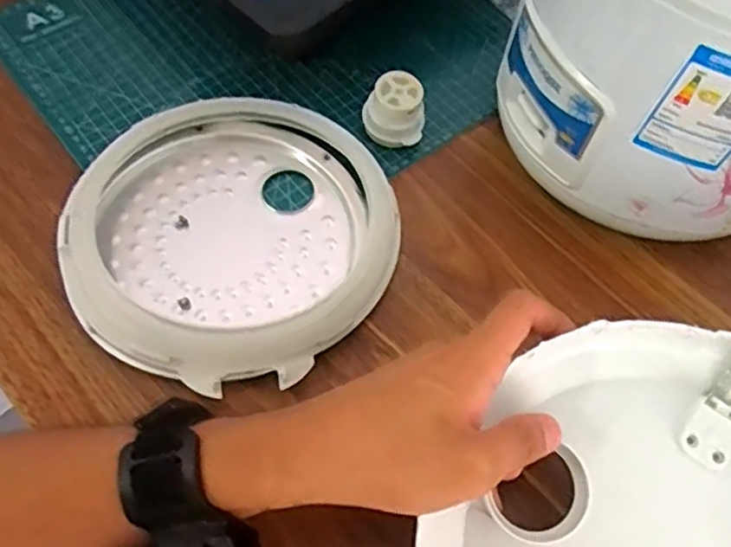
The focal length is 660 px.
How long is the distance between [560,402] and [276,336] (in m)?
0.15

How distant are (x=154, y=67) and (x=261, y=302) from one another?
21.7cm

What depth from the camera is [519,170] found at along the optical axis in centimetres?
45.3

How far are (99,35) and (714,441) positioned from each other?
0.48 m

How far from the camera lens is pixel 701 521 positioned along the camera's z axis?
0.30 m

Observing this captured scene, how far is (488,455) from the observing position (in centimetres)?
26.7

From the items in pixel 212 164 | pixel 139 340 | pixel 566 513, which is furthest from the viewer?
pixel 212 164

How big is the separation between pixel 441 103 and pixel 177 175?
0.19m

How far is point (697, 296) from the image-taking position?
41.7cm

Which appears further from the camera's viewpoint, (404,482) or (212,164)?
(212,164)

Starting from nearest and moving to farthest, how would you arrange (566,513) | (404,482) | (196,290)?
(404,482), (566,513), (196,290)

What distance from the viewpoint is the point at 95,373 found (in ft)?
1.22

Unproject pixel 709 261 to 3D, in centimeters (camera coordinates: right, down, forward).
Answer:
(22.0, -0.7, 42.4)

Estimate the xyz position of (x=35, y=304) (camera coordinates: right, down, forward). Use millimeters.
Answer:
(-190, 18, 381)

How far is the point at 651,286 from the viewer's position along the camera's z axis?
0.42 metres

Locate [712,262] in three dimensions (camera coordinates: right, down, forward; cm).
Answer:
(22.2, -0.7, 42.4)

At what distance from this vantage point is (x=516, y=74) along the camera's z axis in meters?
0.40

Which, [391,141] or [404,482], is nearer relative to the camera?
[404,482]

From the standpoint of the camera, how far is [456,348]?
286 mm

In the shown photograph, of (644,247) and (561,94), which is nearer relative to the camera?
(561,94)

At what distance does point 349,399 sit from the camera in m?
0.28

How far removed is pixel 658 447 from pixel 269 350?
19.6 cm

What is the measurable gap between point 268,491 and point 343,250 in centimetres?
18.6
